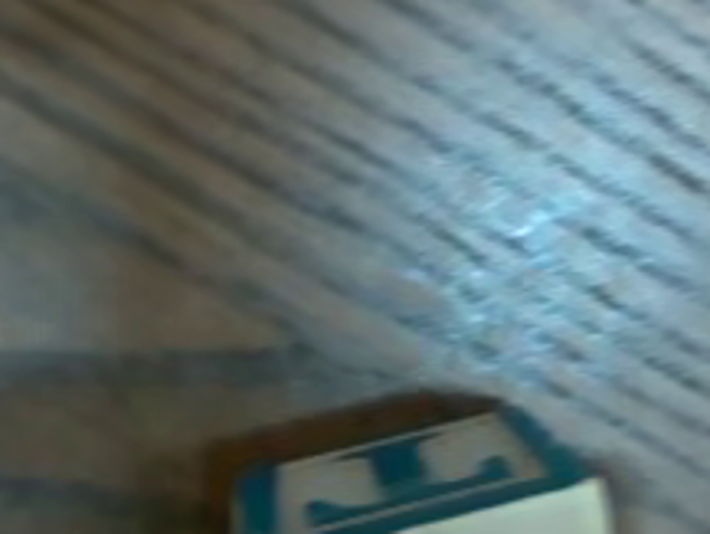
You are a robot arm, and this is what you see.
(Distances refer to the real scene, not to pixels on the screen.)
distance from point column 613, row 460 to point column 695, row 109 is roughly 4 centimeters
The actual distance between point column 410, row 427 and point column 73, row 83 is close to 5 centimeters.
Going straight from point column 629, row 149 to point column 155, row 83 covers 5 centimeters.
